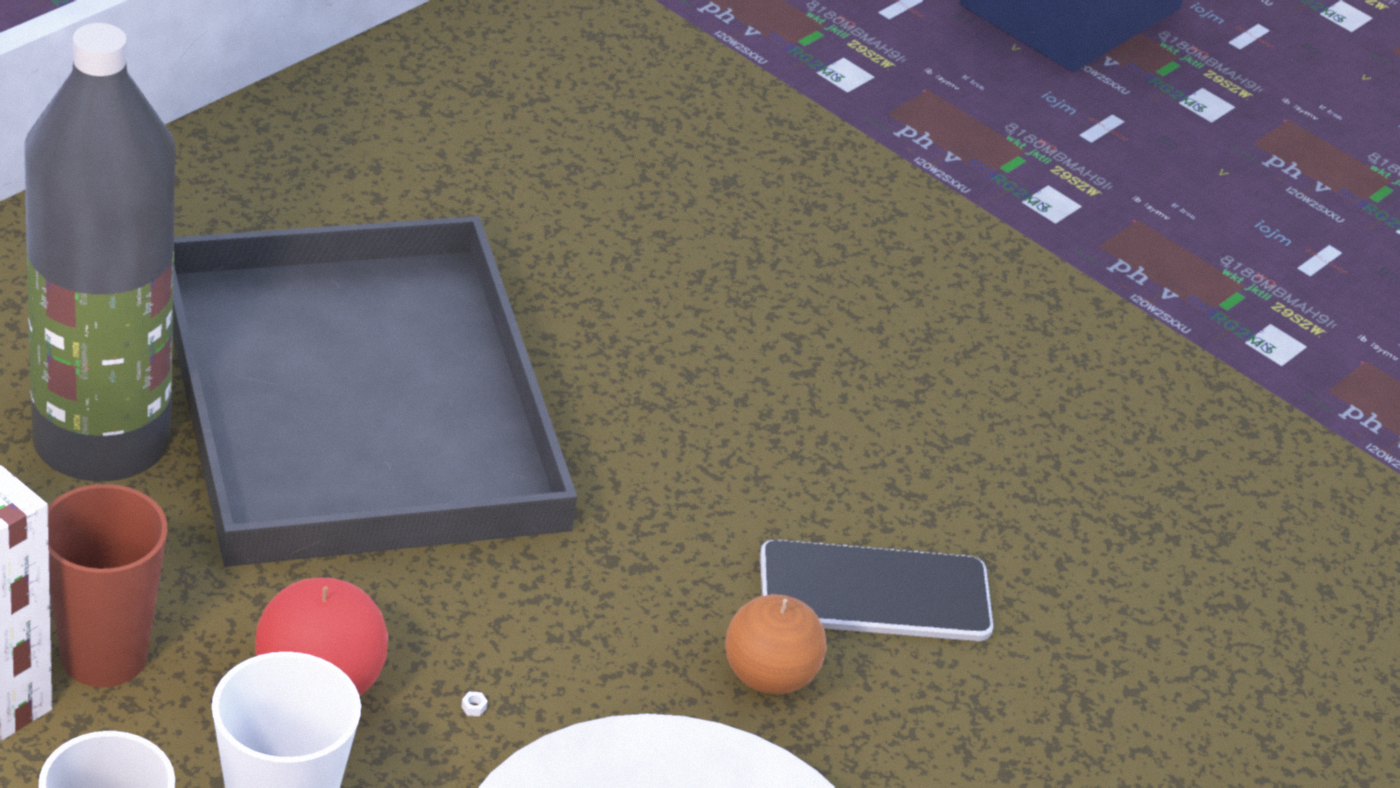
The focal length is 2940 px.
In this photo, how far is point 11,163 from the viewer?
6.705ft

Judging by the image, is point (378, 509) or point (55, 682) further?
point (378, 509)

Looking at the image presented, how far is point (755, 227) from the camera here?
2146 mm

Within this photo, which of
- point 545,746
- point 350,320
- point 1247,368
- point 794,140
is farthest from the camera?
point 1247,368

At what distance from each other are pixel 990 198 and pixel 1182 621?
1.497 meters

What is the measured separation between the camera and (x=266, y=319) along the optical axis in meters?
1.994

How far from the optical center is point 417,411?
1.945 metres

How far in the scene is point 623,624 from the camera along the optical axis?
1.828 metres

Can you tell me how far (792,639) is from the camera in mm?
1765

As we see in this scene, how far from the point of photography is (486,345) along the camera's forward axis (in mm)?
2004

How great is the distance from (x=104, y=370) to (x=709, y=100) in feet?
2.053

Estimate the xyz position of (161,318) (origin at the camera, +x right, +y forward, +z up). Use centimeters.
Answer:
(-33.1, 180.5, 4.6)

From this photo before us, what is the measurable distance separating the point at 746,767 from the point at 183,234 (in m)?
0.606

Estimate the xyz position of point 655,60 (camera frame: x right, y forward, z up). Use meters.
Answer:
(-0.035, 2.287, 0.260)

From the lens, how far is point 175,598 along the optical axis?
179.5 centimetres

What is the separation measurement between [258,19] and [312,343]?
308 mm

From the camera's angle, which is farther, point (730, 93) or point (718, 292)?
point (730, 93)
